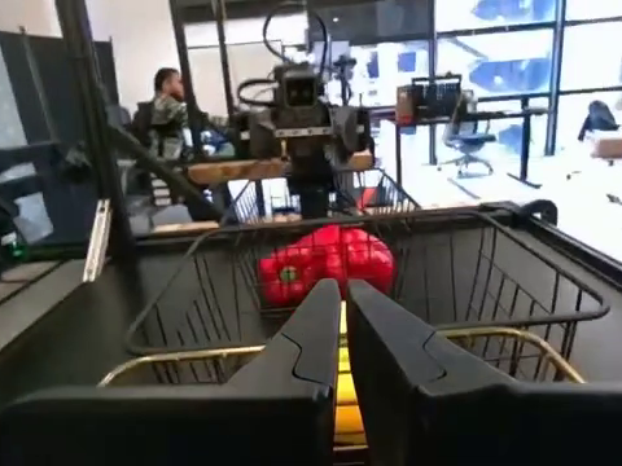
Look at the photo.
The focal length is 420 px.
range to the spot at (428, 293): 53.3 cm.
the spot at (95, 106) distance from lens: 70.8 cm.
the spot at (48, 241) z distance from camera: 85.3 cm.
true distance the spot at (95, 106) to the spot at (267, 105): 33.6 cm.
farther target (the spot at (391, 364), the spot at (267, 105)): The spot at (267, 105).
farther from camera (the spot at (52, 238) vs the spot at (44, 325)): The spot at (52, 238).
